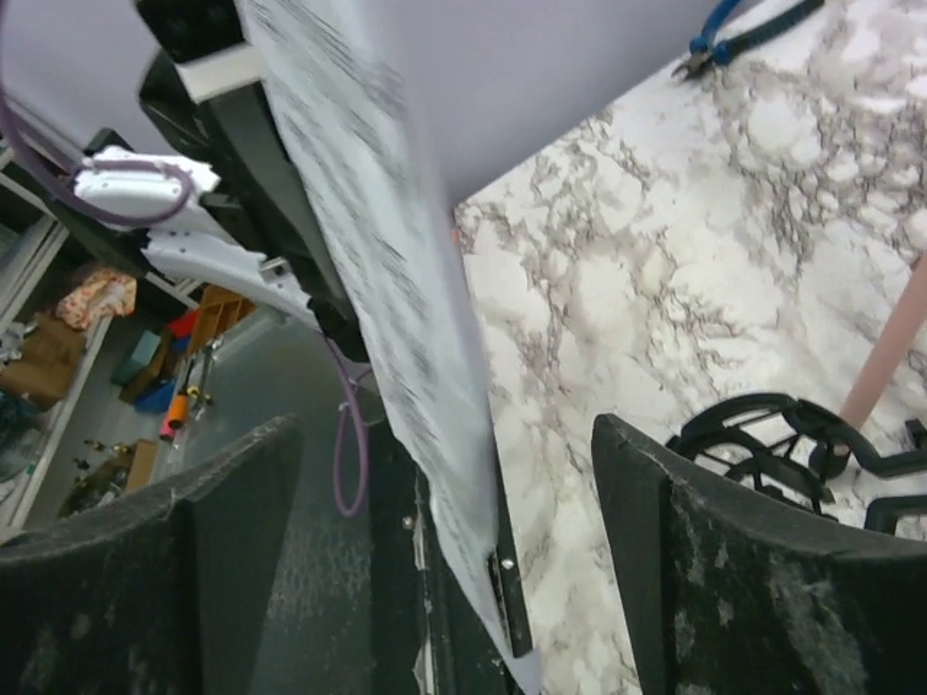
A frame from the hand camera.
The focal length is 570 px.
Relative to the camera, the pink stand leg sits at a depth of 282 mm.
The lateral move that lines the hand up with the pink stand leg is 215 mm right.
